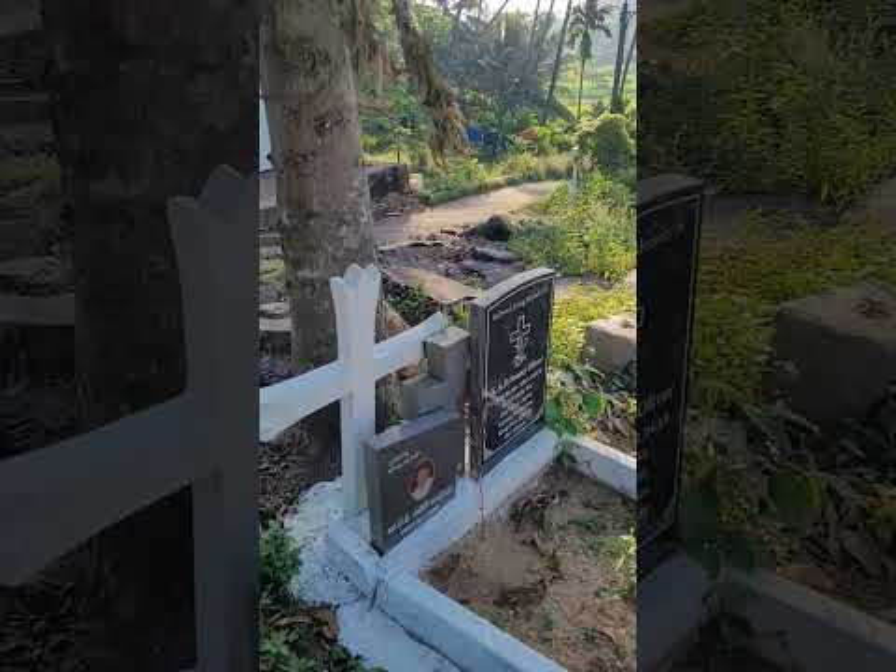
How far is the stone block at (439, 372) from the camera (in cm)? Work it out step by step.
Edges: (449, 325), (449, 409)
Physical span ≈ 31.2 cm
Span in pixels = 409 − 325 = 84 px
Focal length ≈ 760 px
Depth = focal length × physical span / span in pixels = 760 × 31.2 / 84 = 282.3 cm
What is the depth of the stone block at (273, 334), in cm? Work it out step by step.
Edges: (275, 318), (275, 356)
Physical span ≈ 21.0 cm
Span in pixels = 356 − 318 = 38 px
Depth = focal length × physical span / span in pixels = 760 × 21.0 / 38 = 420.0 cm
